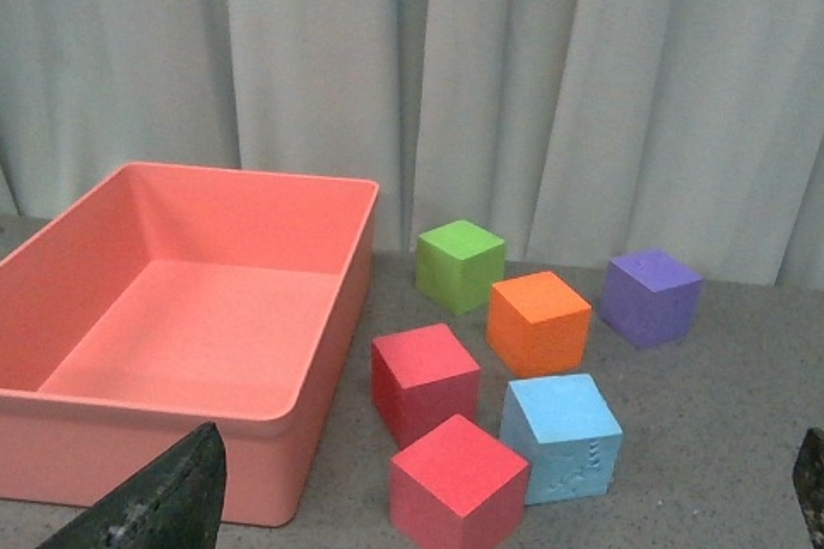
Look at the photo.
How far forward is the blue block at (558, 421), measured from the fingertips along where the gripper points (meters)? ~0.268 m
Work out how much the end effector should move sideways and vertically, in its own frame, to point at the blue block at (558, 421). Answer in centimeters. 6.6 cm to the right, 20.1 cm down
